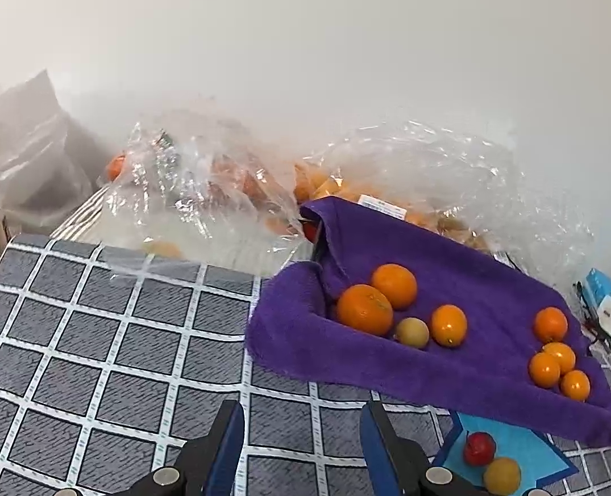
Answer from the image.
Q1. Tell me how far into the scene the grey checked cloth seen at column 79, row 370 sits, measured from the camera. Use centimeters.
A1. 16

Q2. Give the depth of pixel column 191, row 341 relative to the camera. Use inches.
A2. 8

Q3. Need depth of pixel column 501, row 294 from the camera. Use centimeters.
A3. 37

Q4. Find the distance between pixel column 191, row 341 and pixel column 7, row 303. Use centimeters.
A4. 14

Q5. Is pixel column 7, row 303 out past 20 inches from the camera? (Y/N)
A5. N

